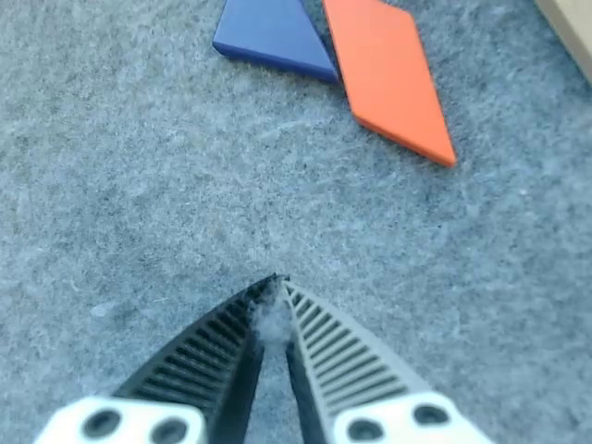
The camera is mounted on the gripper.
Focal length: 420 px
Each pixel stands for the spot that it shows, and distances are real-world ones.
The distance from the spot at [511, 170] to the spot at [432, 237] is 3.0 centimeters.
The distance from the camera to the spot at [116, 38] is 16.9 centimeters.
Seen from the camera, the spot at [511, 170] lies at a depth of 12.4 centimeters.
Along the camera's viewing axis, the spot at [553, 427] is 11.6 centimeters out.
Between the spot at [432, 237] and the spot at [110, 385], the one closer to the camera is the spot at [432, 237].
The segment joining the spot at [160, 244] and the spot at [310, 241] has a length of 5.7 centimeters.
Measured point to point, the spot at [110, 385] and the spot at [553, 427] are 14.7 centimeters apart.
